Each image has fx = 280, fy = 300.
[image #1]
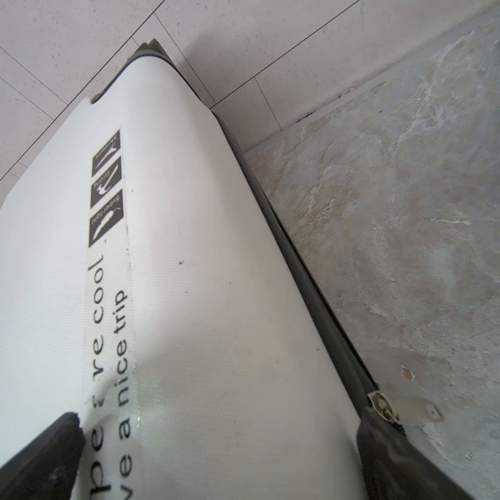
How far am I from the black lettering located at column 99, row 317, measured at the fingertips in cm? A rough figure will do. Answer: 6
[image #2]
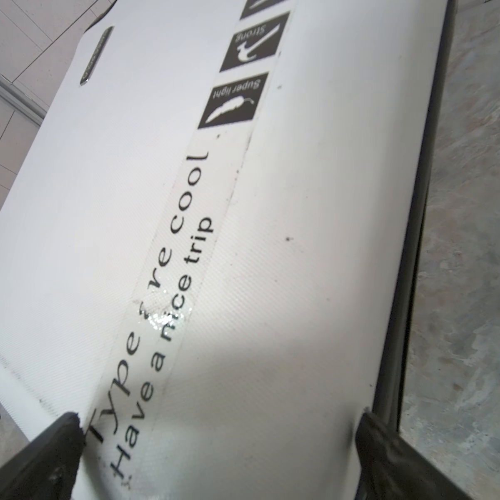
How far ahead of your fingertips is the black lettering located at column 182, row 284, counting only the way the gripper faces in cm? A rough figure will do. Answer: 2
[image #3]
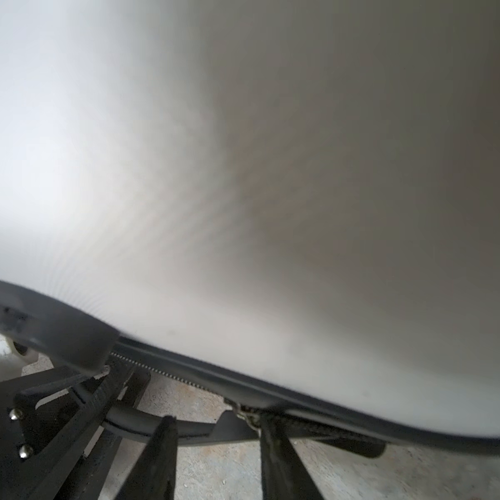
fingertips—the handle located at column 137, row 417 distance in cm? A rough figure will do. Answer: 8
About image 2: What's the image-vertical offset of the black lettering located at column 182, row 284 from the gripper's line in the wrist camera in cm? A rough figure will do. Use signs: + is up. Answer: 4
